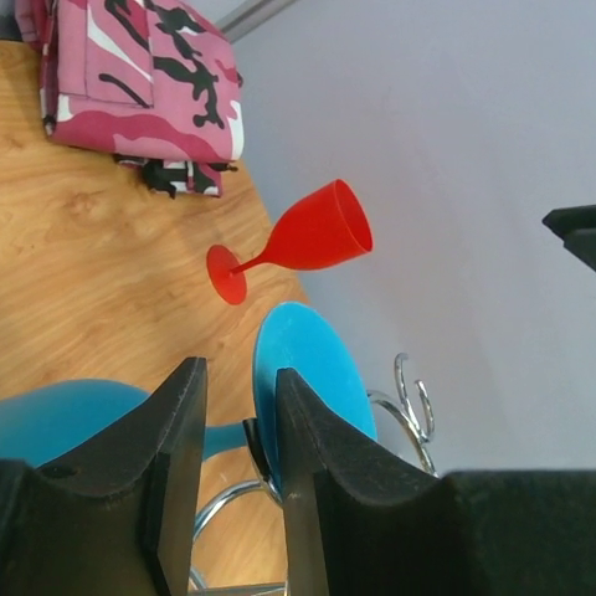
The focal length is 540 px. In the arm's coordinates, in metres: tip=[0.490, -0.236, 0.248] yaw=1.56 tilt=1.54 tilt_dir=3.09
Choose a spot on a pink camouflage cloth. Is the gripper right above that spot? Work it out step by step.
Pink camouflage cloth: at (140, 81)
Going straight down, the gripper lands at: (39, 444)
Error right in the image ~ 0.046 m
Error up in the image ~ 0.377 m
Image right, in the arm's axes = (cos(yaw), sin(yaw)) = (cos(1.56), sin(1.56)) = (0.011, 1.000)
Image up, in the arm's axes = (-sin(yaw), cos(yaw)) = (-1.000, 0.011)
Move = error right * image right + error up * image up = 0.046 * (0.011, 1.000) + 0.377 * (-1.000, 0.011) = (-0.376, 0.050) m
New position = tip + move = (0.490, -0.236) + (-0.376, 0.050) = (0.114, -0.186) m
Length of the move = sqrt((-0.376)**2 + 0.050**2) = 0.379 m
Lined up (within 0.02 m)? 0.379 >= 0.02, so no
